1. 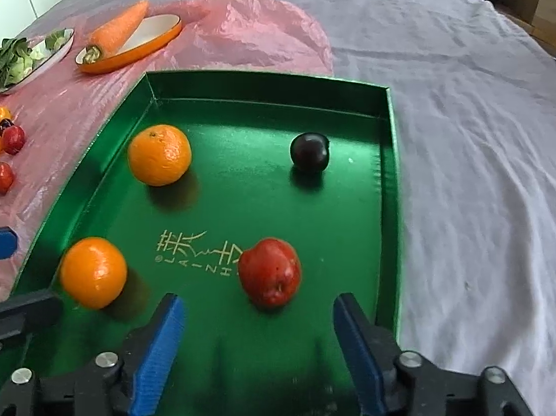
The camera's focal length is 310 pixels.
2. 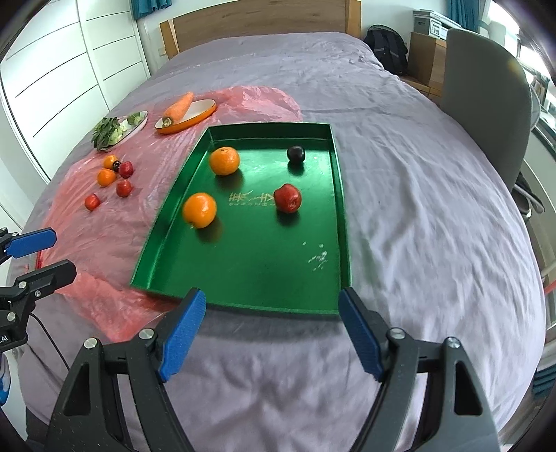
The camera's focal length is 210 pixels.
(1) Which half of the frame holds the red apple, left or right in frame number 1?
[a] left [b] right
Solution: a
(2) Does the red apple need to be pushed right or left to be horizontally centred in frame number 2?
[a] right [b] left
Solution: a
